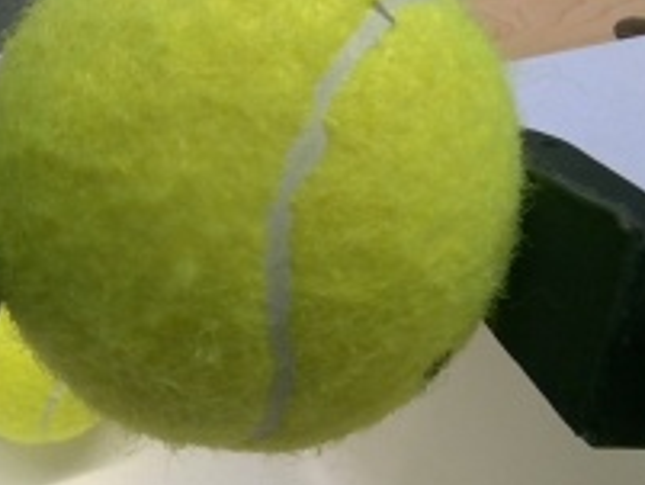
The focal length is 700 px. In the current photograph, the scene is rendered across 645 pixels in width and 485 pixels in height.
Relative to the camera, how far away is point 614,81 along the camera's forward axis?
1.564 ft

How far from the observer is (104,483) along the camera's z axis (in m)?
0.262

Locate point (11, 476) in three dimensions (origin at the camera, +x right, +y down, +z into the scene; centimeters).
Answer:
(-12.0, 9.2, 25.4)

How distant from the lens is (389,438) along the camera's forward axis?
25.5cm

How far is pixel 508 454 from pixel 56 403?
149 mm

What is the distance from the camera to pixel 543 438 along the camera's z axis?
0.178 metres

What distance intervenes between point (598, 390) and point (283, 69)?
0.051 m

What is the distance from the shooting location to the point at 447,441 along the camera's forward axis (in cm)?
21.8

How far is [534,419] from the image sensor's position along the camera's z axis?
17.9 centimetres

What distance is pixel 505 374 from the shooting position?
185 mm

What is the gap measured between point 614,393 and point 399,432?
171mm

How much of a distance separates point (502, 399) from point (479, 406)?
0.011m

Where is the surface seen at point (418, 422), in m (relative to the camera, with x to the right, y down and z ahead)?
(0.029, 0.057, 0.232)

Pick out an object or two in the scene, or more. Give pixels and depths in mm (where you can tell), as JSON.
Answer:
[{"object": "held ball", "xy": [27, 387], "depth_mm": 233}, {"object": "tennis ball", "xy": [248, 171]}]

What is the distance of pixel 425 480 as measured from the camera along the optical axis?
0.774ft
